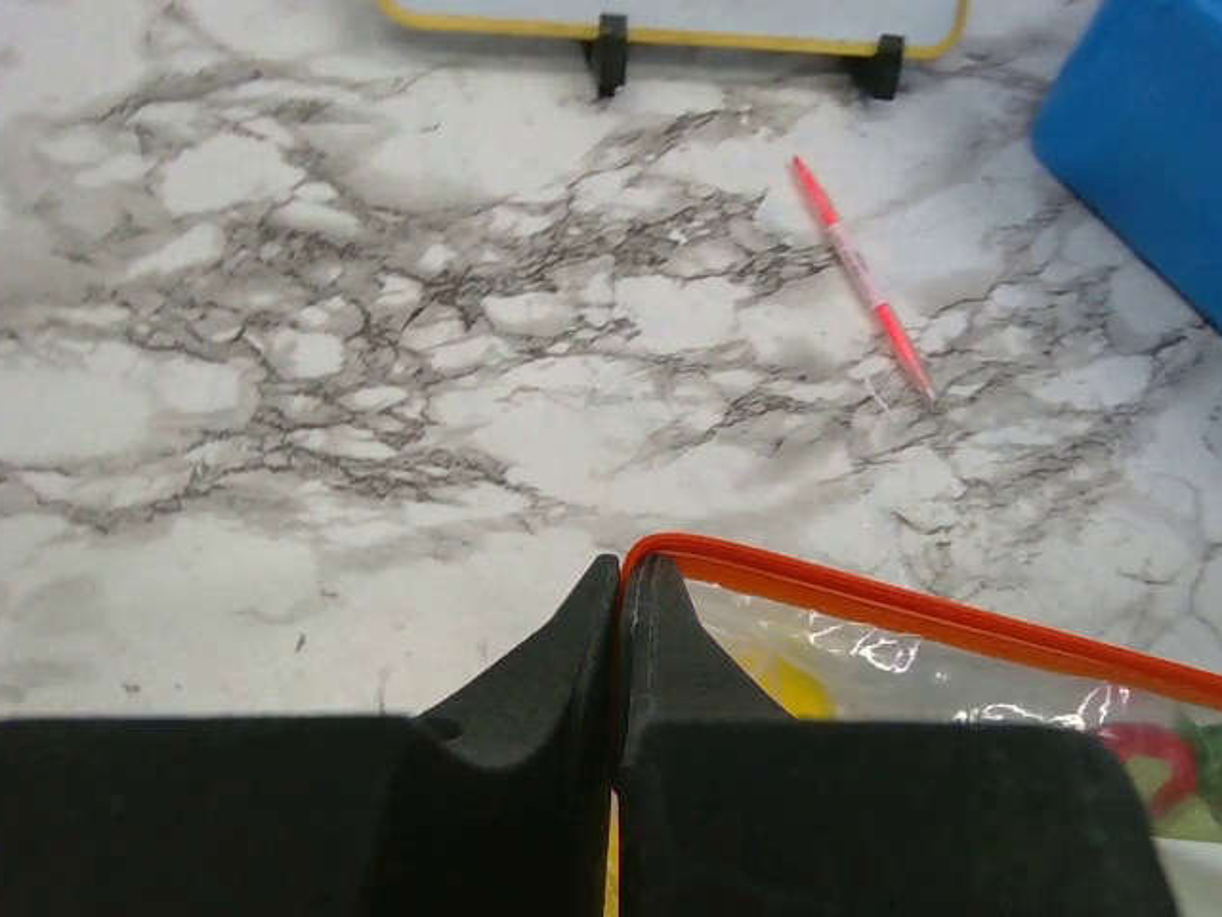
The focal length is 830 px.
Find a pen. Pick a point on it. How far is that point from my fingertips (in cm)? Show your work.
Where the fingertips would meet: at (627, 572), depth ~ 14.9 cm
Pen: at (854, 268), depth ~ 39.7 cm
Ahead = object depth - fingertip depth = 39.7 - 14.9 = 24.8 cm
Right of the fingertips ~ 9.7 cm
Down from the fingertips ~ -11.5 cm
Distance = sqrt(ahead**2 + right**2 + down**2) = sqrt(24.8**2 + 9.7**2 + (-11.5)**2) = 29.0 cm
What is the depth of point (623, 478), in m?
0.344
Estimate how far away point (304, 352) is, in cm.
33.6
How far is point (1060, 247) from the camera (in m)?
0.440
